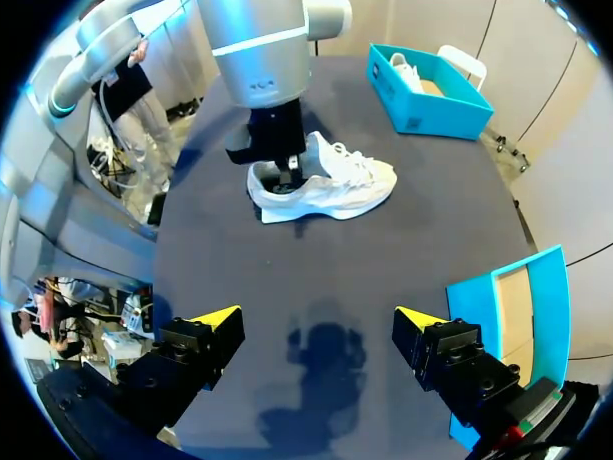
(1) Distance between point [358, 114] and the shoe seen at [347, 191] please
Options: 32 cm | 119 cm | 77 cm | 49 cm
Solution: 32 cm
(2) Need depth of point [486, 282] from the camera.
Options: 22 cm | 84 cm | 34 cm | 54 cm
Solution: 22 cm
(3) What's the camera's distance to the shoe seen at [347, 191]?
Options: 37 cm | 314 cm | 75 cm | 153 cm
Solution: 37 cm
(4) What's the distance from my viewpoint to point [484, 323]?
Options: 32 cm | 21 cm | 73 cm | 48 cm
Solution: 21 cm
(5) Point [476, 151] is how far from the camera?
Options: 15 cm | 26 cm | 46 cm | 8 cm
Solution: 46 cm
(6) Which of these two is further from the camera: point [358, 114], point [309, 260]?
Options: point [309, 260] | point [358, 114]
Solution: point [358, 114]
